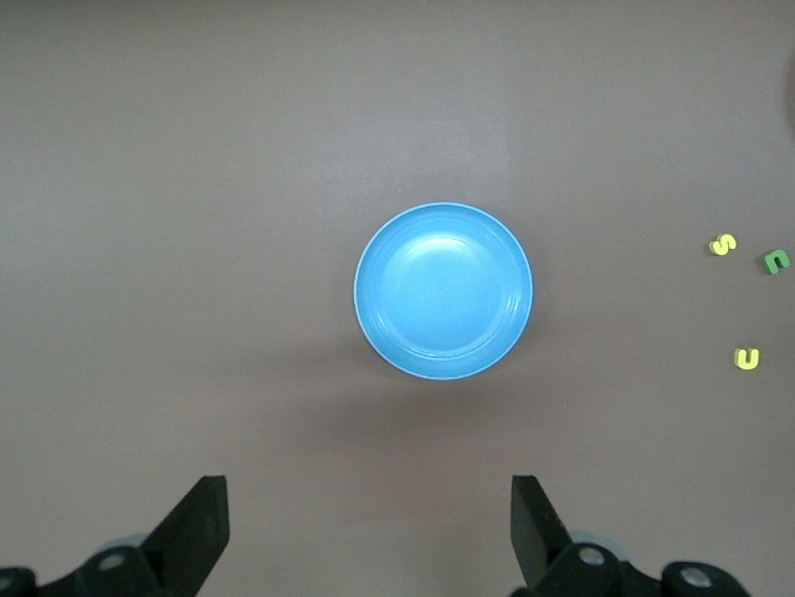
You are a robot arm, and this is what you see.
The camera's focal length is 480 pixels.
The side offset from the fingertips to the blue plate @ [444, 290] works out to 58 mm right.
The range from the camera to the blue plate @ [444, 290] is 550 mm.
In this camera frame, the fingers aim at the blue plate @ [444, 290] once they move up.
